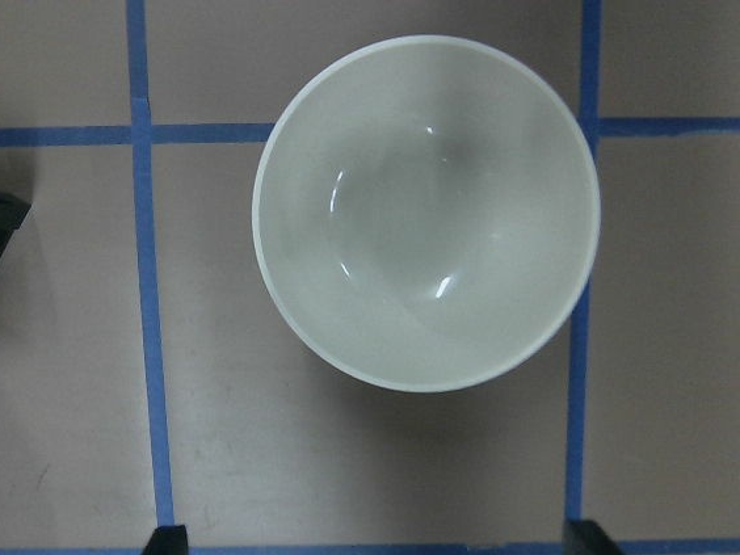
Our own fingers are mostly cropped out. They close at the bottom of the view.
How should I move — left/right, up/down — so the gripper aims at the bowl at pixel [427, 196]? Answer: Roughly 4.2 centimetres right and 10.3 centimetres up.
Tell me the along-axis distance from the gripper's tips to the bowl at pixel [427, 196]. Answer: Estimated 18.4 centimetres.
